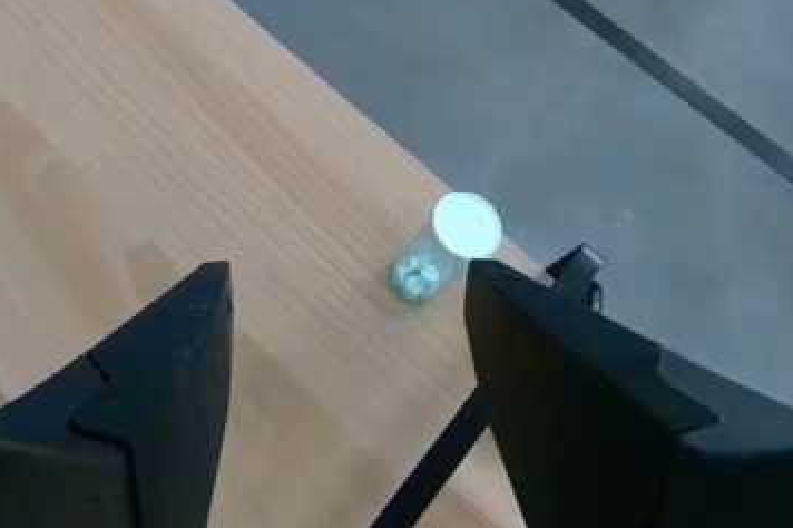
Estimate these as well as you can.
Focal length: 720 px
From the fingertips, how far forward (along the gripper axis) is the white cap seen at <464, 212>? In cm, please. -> around 14.1cm
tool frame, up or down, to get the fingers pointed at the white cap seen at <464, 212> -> down
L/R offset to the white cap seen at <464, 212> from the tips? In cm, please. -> 5.1cm to the right
